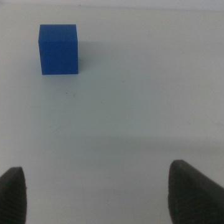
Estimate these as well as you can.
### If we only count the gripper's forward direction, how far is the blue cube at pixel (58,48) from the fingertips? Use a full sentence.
To be level with the blue cube at pixel (58,48), the gripper must still advance 10.8 inches.

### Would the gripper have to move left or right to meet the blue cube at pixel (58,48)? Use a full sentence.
To bring the tool in line with the blue cube at pixel (58,48), nudge it left.

